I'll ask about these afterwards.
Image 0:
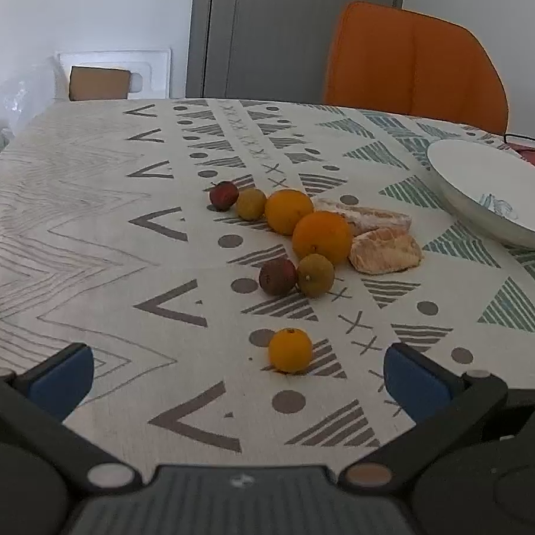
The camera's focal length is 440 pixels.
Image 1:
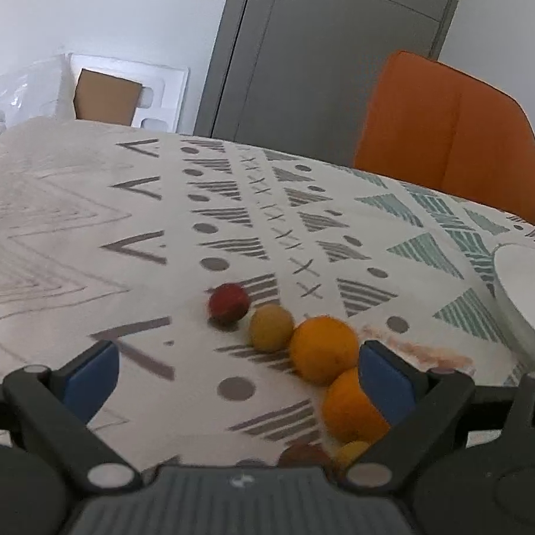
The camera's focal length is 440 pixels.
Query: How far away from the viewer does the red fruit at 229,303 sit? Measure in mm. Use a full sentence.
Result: The red fruit at 229,303 lies at roughly 246 mm from the camera.
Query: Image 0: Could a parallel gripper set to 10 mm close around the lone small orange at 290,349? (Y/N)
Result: N
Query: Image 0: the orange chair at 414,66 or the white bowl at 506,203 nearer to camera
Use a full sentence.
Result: Comparing how far the orange chair at 414,66 and the white bowl at 506,203 are from the camera, the nearer is the white bowl.
